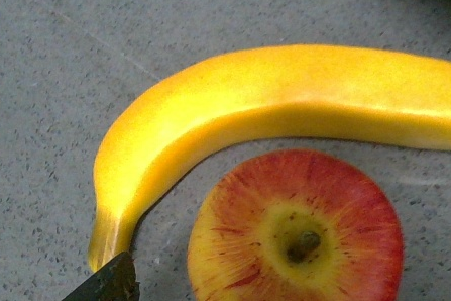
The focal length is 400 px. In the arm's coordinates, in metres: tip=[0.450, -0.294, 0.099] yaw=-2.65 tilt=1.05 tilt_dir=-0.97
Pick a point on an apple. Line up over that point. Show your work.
Apple: pixel (295, 257)
Spot straight below the gripper: (297, 269)
Gap right in the image: about -0.001 m
Gap up in the image: about 0.004 m
Image right, in the arm's axes = (cos(yaw), sin(yaw)) = (cos(-2.65), sin(-2.65)) = (-0.882, -0.472)
Image up, in the arm's axes = (-sin(yaw), cos(yaw)) = (0.472, -0.882)
Move = gap right * image right + gap up * image up = -0.001 * (-0.882, -0.472) + 0.004 * (0.472, -0.882) = (0.003, -0.003) m
Goal = tip + move = (0.450, -0.294) + (0.003, -0.003) = (0.453, -0.297) m
Length of the move = sqrt(0.003^2 + (-0.003)^2) = 0.004 m
Already lined up (within 0.02 m)? 0.004 < 0.02, so yes
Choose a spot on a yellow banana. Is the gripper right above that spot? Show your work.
Yellow banana: pixel (291, 110)
Spot straight below the gripper: (297, 269)
Gap right in the image: about -0.002 m
Gap up in the image: about 0.074 m
Image right, in the arm's axes = (cos(yaw), sin(yaw)) = (cos(-2.65), sin(-2.65)) = (-0.882, -0.472)
Image up, in the arm's axes = (-sin(yaw), cos(yaw)) = (0.472, -0.882)
Move = gap right * image right + gap up * image up = -0.002 * (-0.882, -0.472) + 0.074 * (0.472, -0.882) = (0.037, -0.064) m
Goal = tip + move = (0.450, -0.294) + (0.037, -0.064) = (0.487, -0.358) m
Length of the move = sqrt(0.037^2 + (-0.064)^2) = 0.074 m
Lined up (within 0.02 m)? 0.074 >= 0.02, so no
